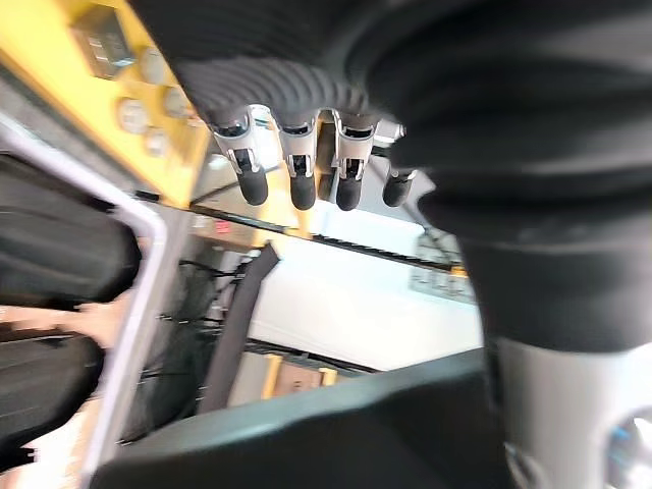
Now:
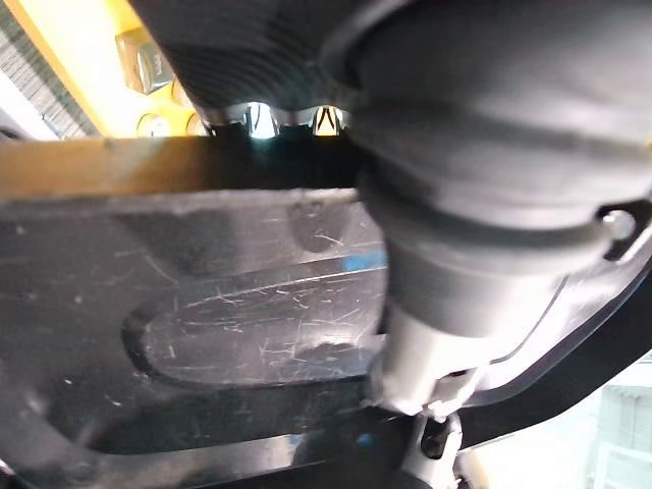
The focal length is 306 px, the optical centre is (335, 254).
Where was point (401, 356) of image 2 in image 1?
moved
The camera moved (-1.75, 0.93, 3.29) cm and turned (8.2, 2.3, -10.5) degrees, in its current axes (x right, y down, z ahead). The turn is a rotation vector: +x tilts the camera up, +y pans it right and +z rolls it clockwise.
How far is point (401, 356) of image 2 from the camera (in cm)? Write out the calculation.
In image 1: it moved, so can't triangulate
Depth ≈ 10.7 cm
